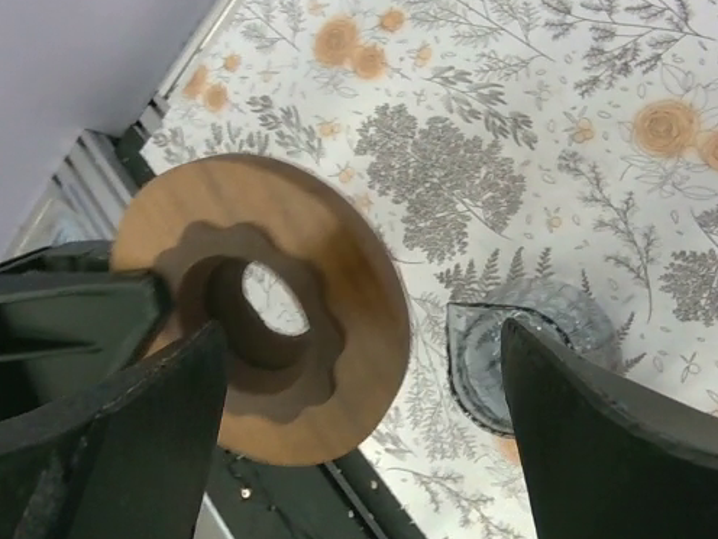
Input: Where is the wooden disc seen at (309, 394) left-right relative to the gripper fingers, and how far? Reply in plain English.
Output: To line the gripper up with the wooden disc, it needs to move 1.6 centimetres left.
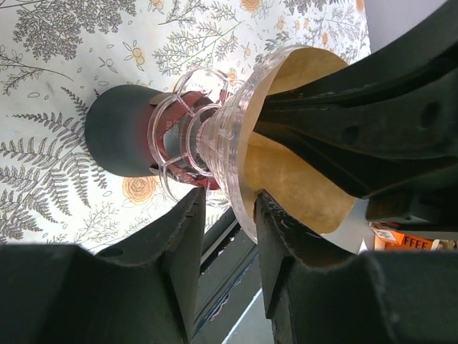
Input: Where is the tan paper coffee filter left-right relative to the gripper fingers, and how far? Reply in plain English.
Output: To line the gripper up with the tan paper coffee filter, it needs to move 2.6 centimetres right.
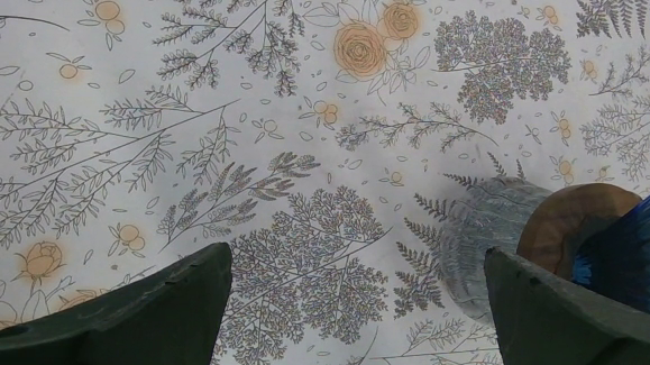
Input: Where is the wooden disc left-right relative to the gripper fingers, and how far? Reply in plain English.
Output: To line the gripper up with the wooden disc, it needs to move 11.5 centimetres right.
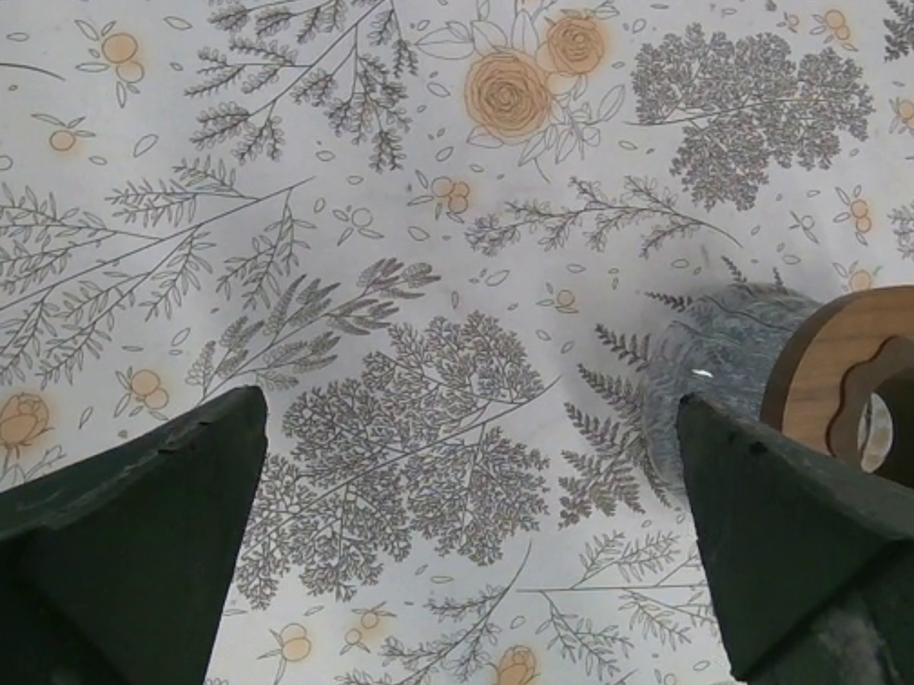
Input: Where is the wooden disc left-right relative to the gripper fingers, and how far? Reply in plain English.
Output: To line the gripper up with the wooden disc, it needs to move 11.8 centimetres right.
